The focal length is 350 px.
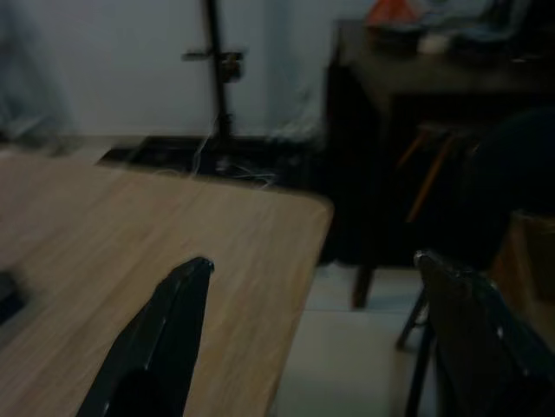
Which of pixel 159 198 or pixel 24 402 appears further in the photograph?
pixel 159 198

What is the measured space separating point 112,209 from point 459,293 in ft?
1.356

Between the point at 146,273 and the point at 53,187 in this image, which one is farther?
the point at 53,187

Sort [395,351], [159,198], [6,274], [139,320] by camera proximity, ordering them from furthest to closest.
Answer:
[395,351] > [159,198] > [6,274] > [139,320]

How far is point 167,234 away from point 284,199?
5.28 inches

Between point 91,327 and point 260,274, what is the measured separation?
0.147m

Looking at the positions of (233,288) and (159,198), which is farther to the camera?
(159,198)

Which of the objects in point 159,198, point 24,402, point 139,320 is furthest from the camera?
point 159,198

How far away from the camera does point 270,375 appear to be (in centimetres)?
25.0

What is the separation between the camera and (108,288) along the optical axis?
0.324m

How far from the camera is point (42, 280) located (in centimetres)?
33.5

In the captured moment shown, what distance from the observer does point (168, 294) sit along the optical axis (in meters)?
0.082

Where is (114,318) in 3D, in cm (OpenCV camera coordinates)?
(-14.2, 9.3, 29.9)

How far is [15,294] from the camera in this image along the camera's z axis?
0.996ft

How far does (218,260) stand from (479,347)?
28.8cm

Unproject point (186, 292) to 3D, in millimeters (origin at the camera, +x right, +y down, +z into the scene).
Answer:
(-23, 21, 86)

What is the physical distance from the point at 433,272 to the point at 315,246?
0.821 ft

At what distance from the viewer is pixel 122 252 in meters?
0.361

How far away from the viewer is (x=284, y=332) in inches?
10.94

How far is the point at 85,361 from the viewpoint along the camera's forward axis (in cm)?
26.9

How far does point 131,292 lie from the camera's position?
32.0 centimetres

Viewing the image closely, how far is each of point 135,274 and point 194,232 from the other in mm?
72

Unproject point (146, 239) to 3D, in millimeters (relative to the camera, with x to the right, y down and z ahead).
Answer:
(-144, 34, 375)
